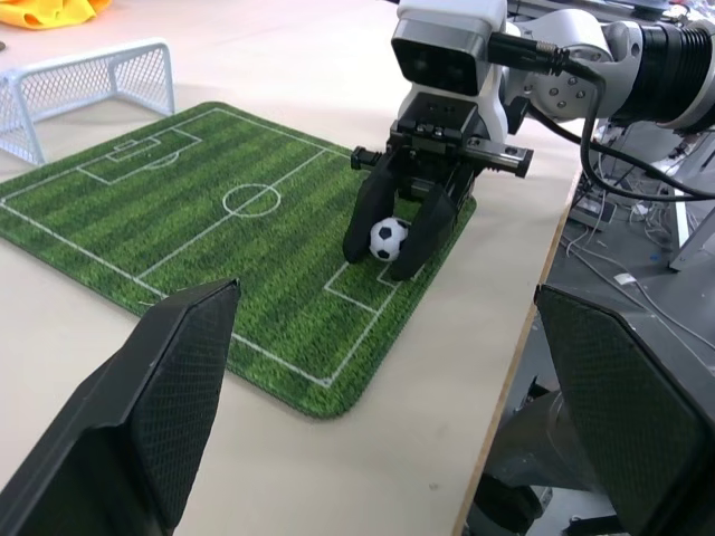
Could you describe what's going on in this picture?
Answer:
A robot arm reaches over a pale tabletop, with its dark fingers around a small ball on a green mat printed like a sports field. A little white goal stands beyond the far end of the mat, and an orange-yellow cloth lies in the background. Two black gripper fingers frame the view from below, and cables run along the floor to the right.
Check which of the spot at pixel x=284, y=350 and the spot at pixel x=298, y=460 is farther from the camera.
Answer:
the spot at pixel x=284, y=350
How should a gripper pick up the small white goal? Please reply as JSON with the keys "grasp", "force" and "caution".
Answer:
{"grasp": "pinch the top bar near its middle", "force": "gentle", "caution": "avoid snagging or bending the net"}
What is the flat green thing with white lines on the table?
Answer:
A miniature soccer field mat
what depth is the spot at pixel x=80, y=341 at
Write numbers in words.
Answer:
eighteen centimetres
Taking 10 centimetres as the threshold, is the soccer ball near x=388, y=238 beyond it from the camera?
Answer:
yes
